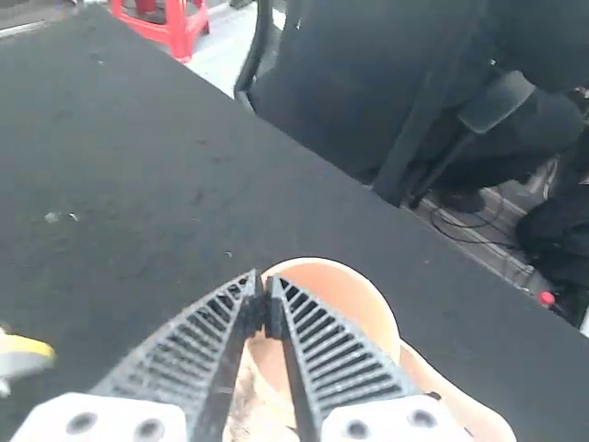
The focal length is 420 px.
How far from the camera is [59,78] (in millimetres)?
531

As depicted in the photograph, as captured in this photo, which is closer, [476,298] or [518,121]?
[476,298]

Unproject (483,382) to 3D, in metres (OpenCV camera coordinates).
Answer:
(0.171, 0.147, 0.370)

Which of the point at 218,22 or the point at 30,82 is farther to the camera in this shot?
the point at 218,22

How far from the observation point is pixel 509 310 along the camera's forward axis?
1.351ft

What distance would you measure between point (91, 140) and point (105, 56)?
0.15m

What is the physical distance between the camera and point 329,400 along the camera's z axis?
86 millimetres

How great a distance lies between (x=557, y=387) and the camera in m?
0.37

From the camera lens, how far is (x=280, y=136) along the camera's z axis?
51.1 centimetres

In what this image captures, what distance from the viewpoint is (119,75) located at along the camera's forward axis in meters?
0.55

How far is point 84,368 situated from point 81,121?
0.29 m

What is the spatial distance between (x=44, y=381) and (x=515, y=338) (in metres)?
0.41

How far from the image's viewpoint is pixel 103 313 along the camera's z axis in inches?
14.48

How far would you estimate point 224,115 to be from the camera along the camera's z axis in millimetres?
523

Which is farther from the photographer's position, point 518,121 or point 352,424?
point 518,121

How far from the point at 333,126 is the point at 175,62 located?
26.6cm

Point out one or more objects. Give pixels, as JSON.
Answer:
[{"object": "cup", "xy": [345, 295]}]

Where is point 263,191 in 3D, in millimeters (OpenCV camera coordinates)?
(-28, -26, 461)
